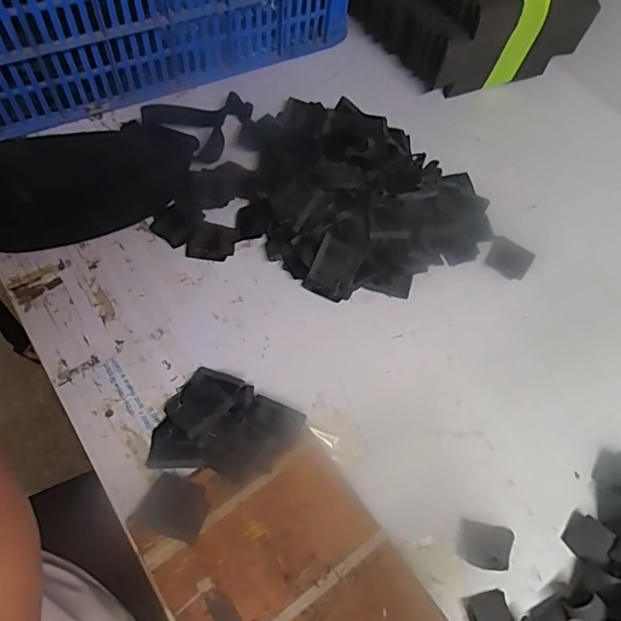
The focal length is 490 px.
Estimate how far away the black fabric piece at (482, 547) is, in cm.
44.4
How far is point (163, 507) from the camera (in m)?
0.44
